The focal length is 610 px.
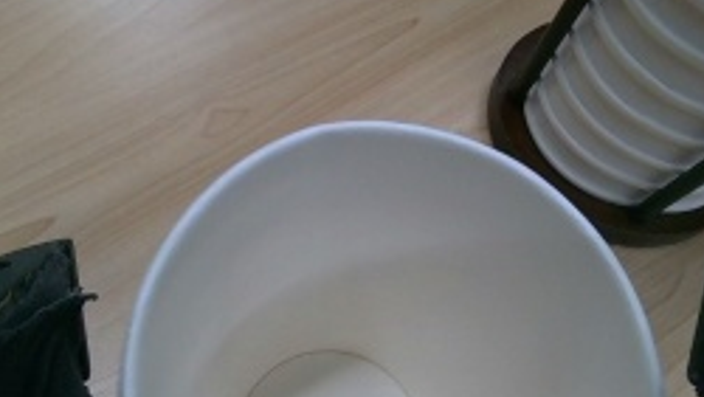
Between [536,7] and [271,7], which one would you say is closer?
[271,7]

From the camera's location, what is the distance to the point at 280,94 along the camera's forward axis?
0.25m

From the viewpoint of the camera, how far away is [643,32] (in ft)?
0.59

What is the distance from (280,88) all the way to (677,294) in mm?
174

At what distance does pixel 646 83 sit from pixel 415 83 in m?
0.10

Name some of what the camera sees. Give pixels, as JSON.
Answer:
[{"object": "white paper cup", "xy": [390, 364]}]

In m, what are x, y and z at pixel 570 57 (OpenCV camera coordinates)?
(0.072, -0.046, 0.211)

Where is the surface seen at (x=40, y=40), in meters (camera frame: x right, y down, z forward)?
(-0.128, -0.065, 0.250)

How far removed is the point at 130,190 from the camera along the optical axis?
223 mm

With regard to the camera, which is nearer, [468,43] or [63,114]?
[63,114]

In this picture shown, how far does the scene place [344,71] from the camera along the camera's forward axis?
264 mm

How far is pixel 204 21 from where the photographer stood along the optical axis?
0.876 feet

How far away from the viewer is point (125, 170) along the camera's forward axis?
0.23 m

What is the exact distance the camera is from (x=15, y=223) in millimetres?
210

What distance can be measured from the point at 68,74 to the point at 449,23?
165 millimetres

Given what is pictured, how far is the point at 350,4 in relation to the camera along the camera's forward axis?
11.18 inches

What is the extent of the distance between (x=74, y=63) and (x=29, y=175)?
0.05 m

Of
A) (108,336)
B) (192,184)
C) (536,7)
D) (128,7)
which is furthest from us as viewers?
(536,7)
